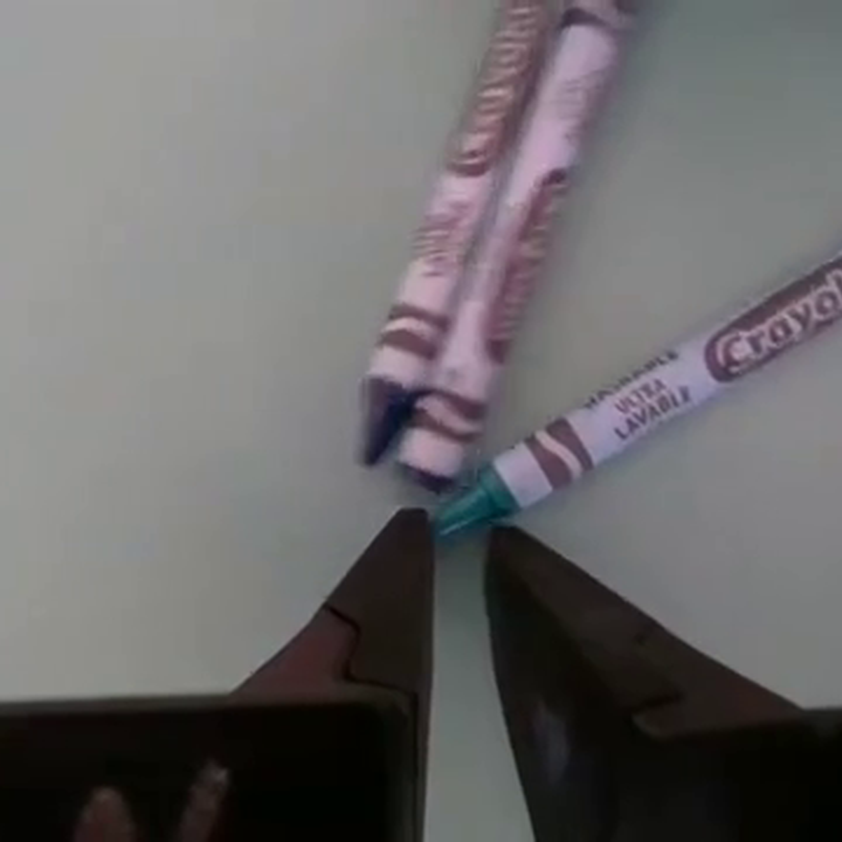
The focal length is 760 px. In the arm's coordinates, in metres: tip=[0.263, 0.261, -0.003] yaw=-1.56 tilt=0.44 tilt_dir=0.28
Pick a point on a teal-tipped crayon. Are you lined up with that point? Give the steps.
Teal-tipped crayon: pixel (735, 342)
Where the gripper would land: (481, 552)
Gap right in the picture: about 0.034 m
Gap up in the picture: about 0.029 m
Picture right, in the arm's axes = (cos(yaw), sin(yaw)) = (cos(-1.56), sin(-1.56)) = (0.011, -1.000)
Picture up, in the arm's axes = (-sin(yaw), cos(yaw)) = (1.000, 0.011)
Move = gap right * picture right + gap up * picture up = 0.034 * (0.011, -1.000) + 0.029 * (1.000, 0.011) = (0.029, -0.034) m
Goal = tip + move = (0.263, 0.261) + (0.029, -0.034) = (0.292, 0.227) m
Length of the move = sqrt(0.029^2 + (-0.034)^2) = 0.045 m
Lined up (within 0.02 m)? 0.045 >= 0.02, so no
